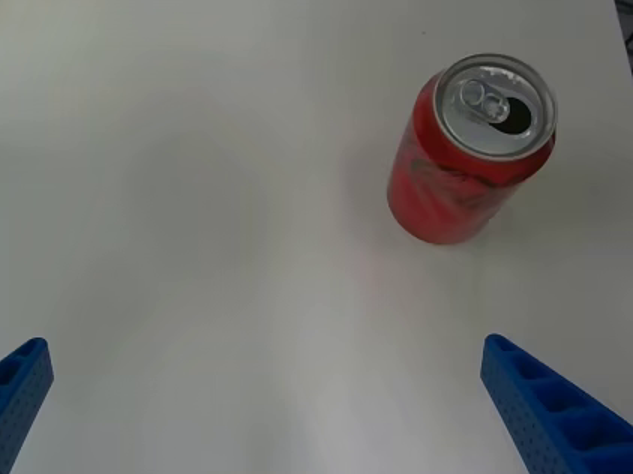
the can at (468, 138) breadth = 6 cm
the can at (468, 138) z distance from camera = 26 cm
